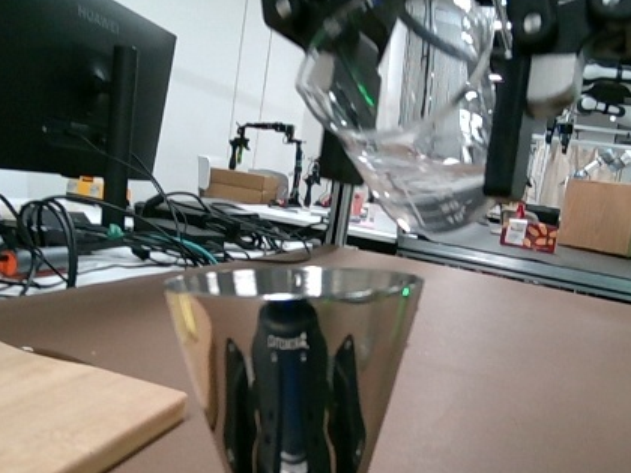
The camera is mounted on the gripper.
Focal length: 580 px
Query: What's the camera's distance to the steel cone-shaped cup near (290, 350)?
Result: ~3.4 inches
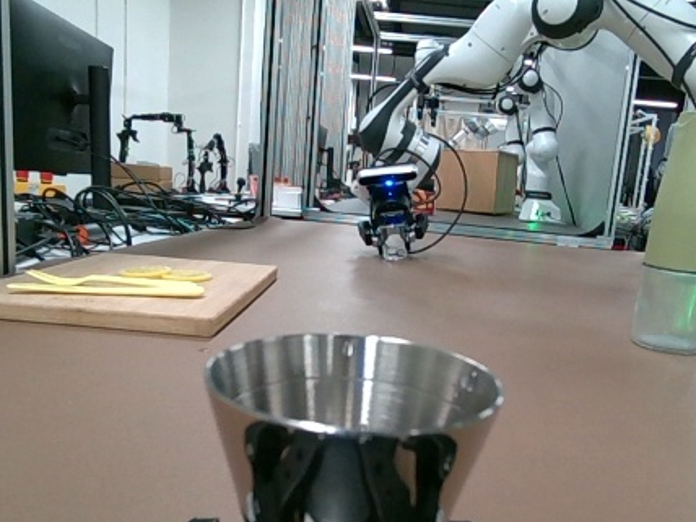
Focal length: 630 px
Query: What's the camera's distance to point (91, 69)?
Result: ~54.9 inches
